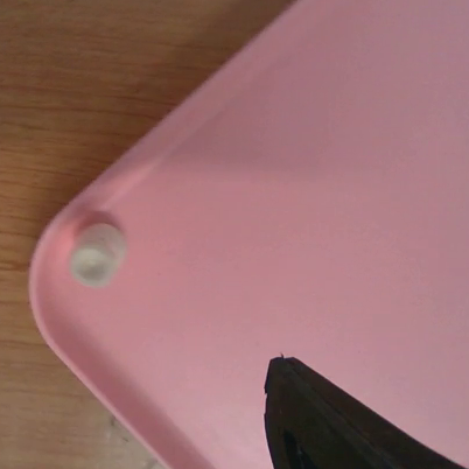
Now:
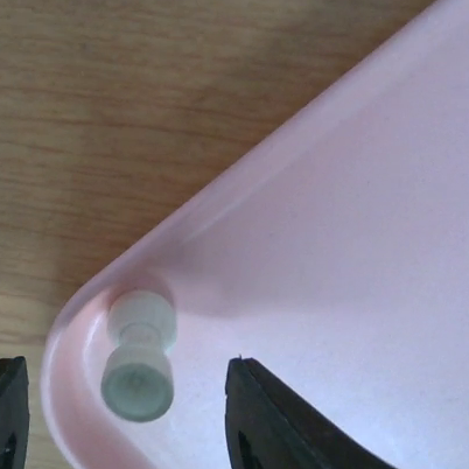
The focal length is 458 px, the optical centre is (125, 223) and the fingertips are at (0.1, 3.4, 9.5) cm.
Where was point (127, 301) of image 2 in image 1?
[87, 230]
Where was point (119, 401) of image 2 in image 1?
[83, 277]
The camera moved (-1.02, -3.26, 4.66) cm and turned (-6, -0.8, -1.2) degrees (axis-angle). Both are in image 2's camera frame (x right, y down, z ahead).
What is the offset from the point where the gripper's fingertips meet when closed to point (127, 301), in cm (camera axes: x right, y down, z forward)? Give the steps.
Match in image 1: (87, 230)
Lens distortion: small
With the camera's turn undone = (87, 230) rotated by (6, 0.8, 1.2) degrees = (94, 181)
Disparity in y = 181 − 301 = -120 px
Pixels from centre = 181 − 223 = -42 px
Depth = (focal length × move down − pixels from centre × move ahead) ÷ disparity = (458 × (-3.26) − (-42) × 4.66) ÷ (-120) = (-1493.08 − (-195.72)) ÷ (-120) = -1297.36 ÷ (-120) = 10.8 cm
Right of the camera = (x − centre x) × depth ÷ focal length = (127 − 125) × 10.8 ÷ 458 = 0.0 cm
Down from the camera = (y − centre y) × depth ÷ focal length = (301 − 223) × 10.8 ÷ 458 = 1.8 cm
From the fingertips = (right, down, depth) − fingertips = (0.0, 1.8, 10.8) − (0.1, 3.4, 9.5) = (-0.1, -1.6, 1.3) cm
Between the fingers? no
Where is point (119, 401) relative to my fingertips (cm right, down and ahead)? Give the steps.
Match in image 1: (83, 277)
Lens distortion: small
With the camera's turn undone = (83, 277) rotated by (6, 0.8, 1.2) degrees = (89, 228)
Disparity in y = 228 − 401 = -173 px
Pixels from centre = 228 − 223 = 5 px
Depth = (focal length × move down − pixels from centre × move ahead) ÷ disparity = (458 × (-3.26) − 5 × 4.66) ÷ (-173) = (-1493.08 − 23.3) ÷ (-173) = -1516.38 ÷ (-173) = 8.8 cm
Right of the camera = (x − centre x) × depth ÷ focal length = (119 − 125) × 8.8 ÷ 458 = -0.1 cm
Down from the camera = (y − centre y) × depth ÷ focal length = (401 − 223) × 8.8 ÷ 458 = 3.4 cm
From the fingertips = (right, down, depth) − fingertips = (-0.1, 3.4, 8.8) − (0.1, 3.4, 9.5) = (-0.2, 0.0, -0.7) cm
Between the fingers? yes
